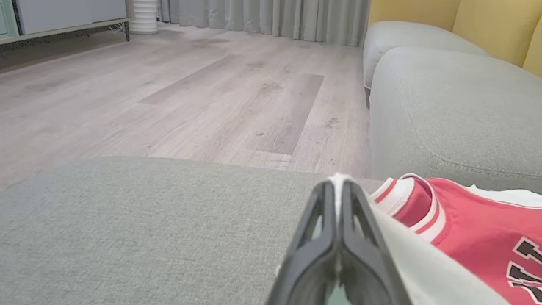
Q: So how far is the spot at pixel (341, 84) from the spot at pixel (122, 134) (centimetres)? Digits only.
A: 125
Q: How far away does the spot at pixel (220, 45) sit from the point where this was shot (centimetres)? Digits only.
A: 290
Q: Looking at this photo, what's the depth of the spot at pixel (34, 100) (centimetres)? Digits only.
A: 161
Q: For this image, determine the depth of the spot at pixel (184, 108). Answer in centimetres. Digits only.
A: 161
